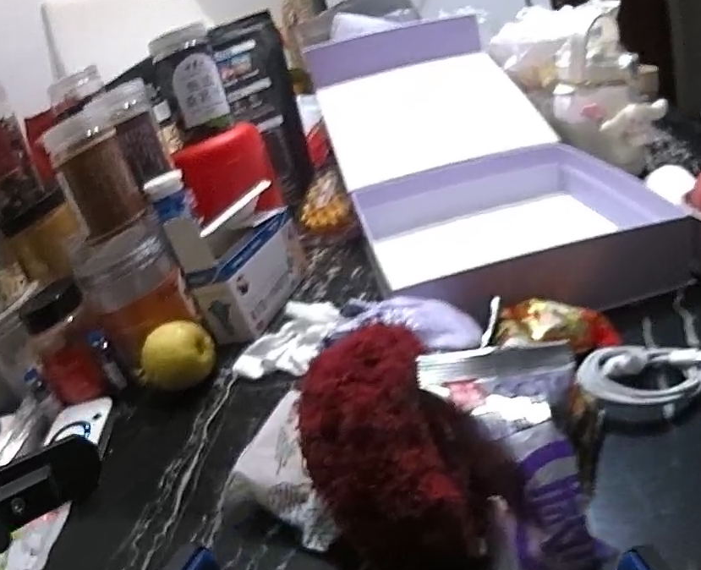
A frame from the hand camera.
How far does point (x=336, y=427) lie from the point of view of this shot? No need to be exact. -> Estimated at 181 mm.
How far does point (x=255, y=297) lie from the point of view of this shot? No need to be exact. -> Estimated at 426 mm.
How far does point (x=288, y=189) lie from the point of view of this shot? No need to be exact. -> Estimated at 612 mm.
How far does point (x=202, y=424) lie from the point of view of this shot? No need to be exact. -> Estimated at 346 mm.
How far does point (x=40, y=62) lie from the point of view of this shot? No need to be exact. -> Estimated at 511 mm.
How far does point (x=578, y=72) lie from the point of view of this shot? No need to be exact. -> Estimated at 460 mm.
